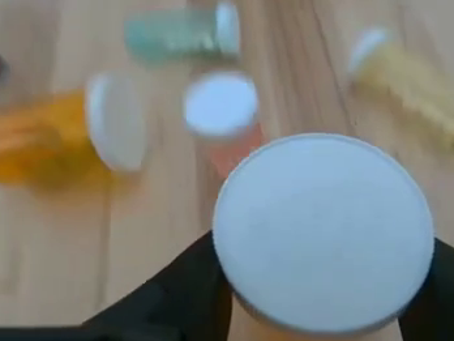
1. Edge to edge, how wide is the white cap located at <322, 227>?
Maybe 4.2 cm.
